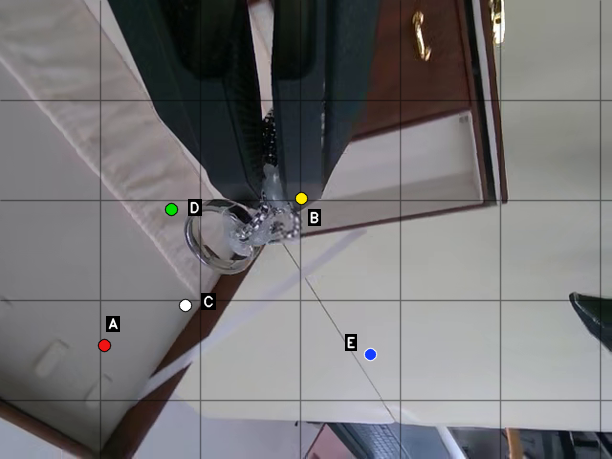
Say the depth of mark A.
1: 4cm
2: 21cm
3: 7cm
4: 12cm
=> 2
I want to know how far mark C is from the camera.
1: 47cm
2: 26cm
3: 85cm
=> 2
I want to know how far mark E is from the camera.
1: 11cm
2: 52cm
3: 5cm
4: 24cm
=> 2
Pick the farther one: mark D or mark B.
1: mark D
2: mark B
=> 1
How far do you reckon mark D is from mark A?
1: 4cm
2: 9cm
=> 2
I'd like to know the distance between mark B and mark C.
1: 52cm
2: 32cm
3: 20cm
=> 3
